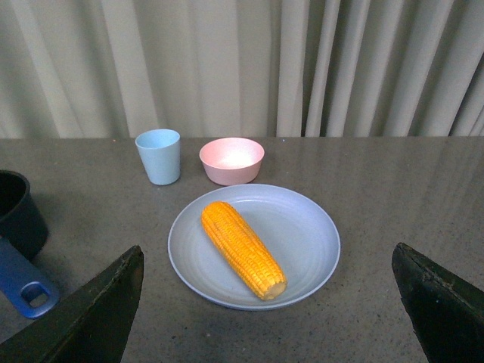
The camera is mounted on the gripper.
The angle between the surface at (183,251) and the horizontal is 34°.
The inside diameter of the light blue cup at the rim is 6.8 centimeters.
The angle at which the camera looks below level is 33°.
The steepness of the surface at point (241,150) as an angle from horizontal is 62°.
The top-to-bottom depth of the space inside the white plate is 2.4 centimeters.
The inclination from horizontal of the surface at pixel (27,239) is 85°.
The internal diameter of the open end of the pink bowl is 10.6 centimeters.
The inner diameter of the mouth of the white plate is 20.5 centimeters.
